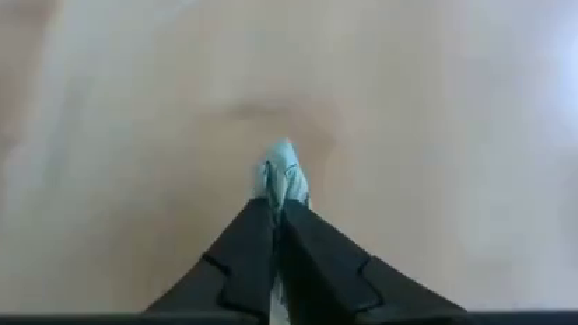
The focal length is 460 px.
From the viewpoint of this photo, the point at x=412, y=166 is 14.2cm away.
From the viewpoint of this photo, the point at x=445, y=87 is 15.1cm away.
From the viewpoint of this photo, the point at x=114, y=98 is 12.0cm away.
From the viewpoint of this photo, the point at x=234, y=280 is 6.8cm away.
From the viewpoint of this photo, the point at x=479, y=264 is 14.3cm away.
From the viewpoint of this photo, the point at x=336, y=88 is 13.9cm away.
